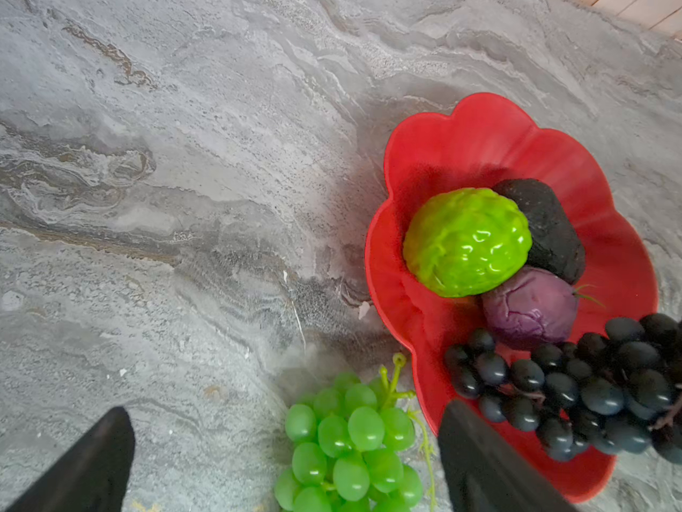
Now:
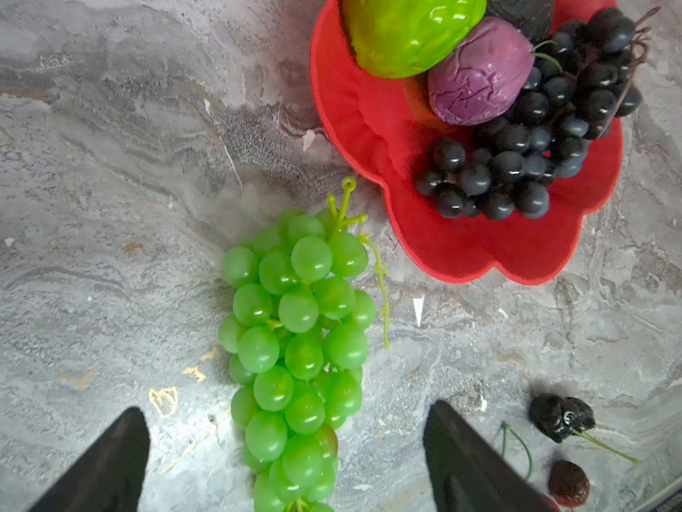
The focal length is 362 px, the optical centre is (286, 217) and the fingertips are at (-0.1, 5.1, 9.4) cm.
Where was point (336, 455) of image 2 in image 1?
out of view
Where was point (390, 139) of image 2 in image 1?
[426, 313]
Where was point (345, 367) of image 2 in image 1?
out of view
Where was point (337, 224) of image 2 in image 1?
[388, 396]
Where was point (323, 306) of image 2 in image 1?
[373, 477]
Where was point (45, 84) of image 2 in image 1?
[173, 252]
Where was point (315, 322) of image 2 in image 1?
[365, 493]
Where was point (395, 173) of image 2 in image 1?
[428, 343]
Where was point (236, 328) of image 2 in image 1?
[293, 485]
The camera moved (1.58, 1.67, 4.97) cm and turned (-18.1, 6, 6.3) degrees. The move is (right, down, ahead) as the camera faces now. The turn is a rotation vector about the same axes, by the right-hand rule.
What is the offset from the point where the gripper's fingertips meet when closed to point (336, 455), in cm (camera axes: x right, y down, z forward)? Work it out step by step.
In image 1: out of view, so can't triangulate
Depth by eye ≈ 17.4 cm
Right of the camera ≈ 2.4 cm
Down from the camera ≈ 10.7 cm
From the fingertips = (right, down, depth) - fingertips = (2.4, 10.7, 17.4) - (-0.1, 5.1, 9.4) = (2.5, 5.6, 8.0) cm
Between the fingers? no
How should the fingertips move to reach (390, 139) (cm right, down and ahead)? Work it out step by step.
In image 1: (426, 313)
Lens distortion: small, but non-square pixels can throw off triangulation
Depth by eye ≈ 23.9 cm
Right of the camera ≈ 6.9 cm
Down from the camera ≈ -4.8 cm
From the fingertips = (right, down, depth) - fingertips = (6.9, -4.8, 23.9) - (-0.1, 5.1, 9.4) = (7.0, -9.9, 14.5) cm
Between the fingers? no
